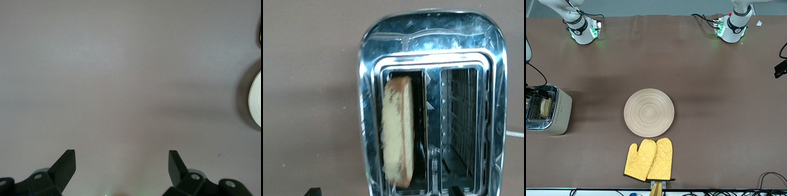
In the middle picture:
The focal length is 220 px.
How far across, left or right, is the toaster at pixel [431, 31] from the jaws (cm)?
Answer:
4.1 cm to the right
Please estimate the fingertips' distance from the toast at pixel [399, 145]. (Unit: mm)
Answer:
roughly 50 mm
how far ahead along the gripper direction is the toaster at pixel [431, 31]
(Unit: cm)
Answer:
roughly 5.0 cm
